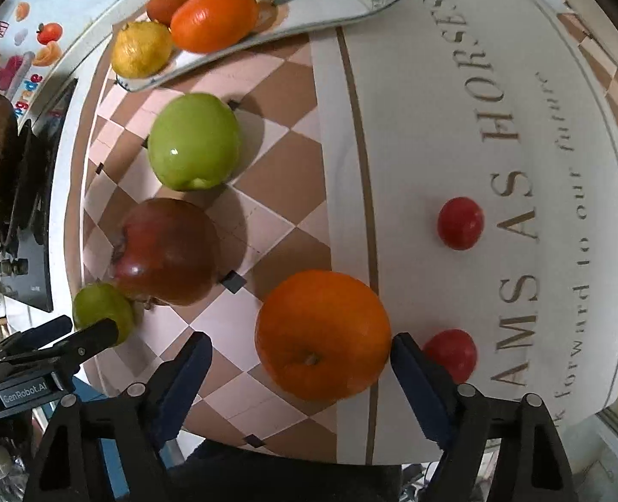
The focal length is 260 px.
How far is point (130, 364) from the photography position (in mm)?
191

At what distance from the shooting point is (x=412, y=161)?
13.3 cm

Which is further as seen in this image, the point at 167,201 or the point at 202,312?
the point at 202,312

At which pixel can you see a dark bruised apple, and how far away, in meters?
(165, 252), 0.111 meters

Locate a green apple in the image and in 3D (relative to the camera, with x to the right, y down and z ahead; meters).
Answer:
(193, 141), at (-0.058, -0.056, 0.116)

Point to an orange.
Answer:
[214, 17]

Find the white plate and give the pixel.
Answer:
(344, 12)

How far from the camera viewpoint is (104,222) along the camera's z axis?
0.20 meters

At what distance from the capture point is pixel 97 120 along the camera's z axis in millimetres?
212

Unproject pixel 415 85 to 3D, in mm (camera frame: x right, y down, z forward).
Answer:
(66, -103, 130)

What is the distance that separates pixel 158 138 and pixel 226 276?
94mm

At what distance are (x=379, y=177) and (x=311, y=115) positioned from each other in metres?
0.06

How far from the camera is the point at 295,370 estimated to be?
99mm

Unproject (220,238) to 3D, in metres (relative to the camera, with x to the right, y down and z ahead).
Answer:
(-0.056, -0.008, 0.162)

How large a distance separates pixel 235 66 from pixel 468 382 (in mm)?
269

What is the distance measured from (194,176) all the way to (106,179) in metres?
0.16

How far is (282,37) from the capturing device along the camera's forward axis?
0.15 metres

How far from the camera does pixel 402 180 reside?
0.13m

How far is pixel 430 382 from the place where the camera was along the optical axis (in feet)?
0.24

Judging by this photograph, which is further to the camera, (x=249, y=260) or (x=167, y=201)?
(x=249, y=260)
